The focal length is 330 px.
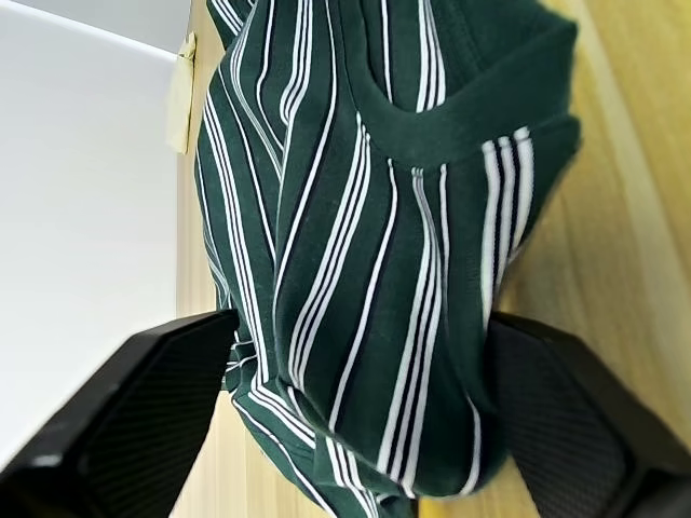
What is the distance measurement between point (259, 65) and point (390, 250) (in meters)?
0.170

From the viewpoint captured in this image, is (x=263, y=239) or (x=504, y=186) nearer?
(x=504, y=186)

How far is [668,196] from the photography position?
0.076m

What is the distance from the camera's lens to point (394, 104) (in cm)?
11.1

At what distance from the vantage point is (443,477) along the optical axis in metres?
0.087

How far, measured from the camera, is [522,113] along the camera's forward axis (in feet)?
0.273

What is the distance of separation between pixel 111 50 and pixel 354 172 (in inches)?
37.91

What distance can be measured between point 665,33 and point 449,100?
0.051m

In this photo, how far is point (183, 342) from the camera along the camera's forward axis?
0.230 ft

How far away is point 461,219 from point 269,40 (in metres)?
0.183

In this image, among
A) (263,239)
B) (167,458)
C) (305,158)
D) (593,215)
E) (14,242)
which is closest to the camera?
(167,458)

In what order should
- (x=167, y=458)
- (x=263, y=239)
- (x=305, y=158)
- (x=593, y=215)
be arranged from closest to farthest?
(x=167, y=458), (x=593, y=215), (x=305, y=158), (x=263, y=239)

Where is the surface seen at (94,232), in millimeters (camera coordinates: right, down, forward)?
(-504, -94, 643)

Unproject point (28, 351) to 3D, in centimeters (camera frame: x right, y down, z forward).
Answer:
(-53.7, 11.8, 54.0)

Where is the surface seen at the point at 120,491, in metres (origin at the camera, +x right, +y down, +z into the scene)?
(-0.038, 0.035, 0.054)

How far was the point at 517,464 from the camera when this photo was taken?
0.245ft

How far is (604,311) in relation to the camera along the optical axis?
3.35 inches

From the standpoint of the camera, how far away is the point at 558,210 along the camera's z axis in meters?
0.089

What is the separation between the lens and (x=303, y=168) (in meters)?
0.145

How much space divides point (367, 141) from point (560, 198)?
0.067 m

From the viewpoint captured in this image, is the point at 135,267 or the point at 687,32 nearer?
the point at 687,32

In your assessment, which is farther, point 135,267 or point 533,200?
point 135,267

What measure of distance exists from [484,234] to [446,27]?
6.5cm
